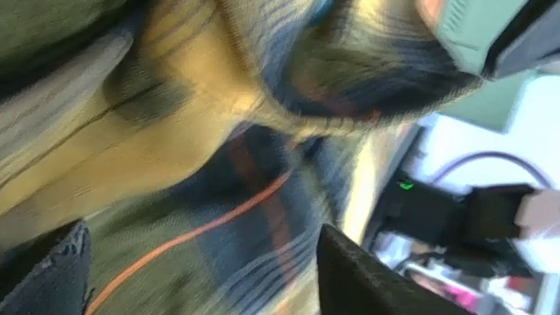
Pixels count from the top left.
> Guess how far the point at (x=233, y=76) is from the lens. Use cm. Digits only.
13
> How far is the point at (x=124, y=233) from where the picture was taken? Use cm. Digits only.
15
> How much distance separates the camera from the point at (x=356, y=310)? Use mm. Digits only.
105
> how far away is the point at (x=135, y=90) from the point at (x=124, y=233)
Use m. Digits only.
0.04
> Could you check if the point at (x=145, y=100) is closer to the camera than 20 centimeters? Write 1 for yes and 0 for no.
1
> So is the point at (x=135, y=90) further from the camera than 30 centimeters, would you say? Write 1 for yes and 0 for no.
0
